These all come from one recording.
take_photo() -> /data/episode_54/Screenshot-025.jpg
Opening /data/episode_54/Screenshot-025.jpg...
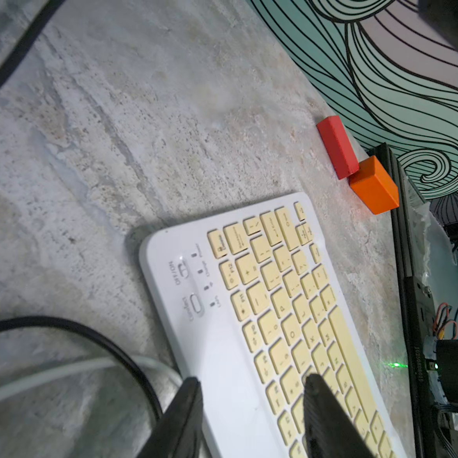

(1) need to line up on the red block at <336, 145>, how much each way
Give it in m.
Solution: right 0.087; up 0.046
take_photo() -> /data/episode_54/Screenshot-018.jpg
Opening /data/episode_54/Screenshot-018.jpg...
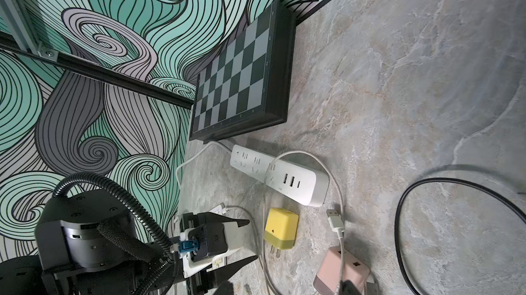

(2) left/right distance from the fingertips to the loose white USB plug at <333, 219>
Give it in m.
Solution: right 0.055
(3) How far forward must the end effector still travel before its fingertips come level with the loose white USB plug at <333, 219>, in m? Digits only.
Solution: 0.122
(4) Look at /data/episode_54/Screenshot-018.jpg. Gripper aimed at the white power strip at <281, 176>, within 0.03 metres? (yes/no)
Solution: No
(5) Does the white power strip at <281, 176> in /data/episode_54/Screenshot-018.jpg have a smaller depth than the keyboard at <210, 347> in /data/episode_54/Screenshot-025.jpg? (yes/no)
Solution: No
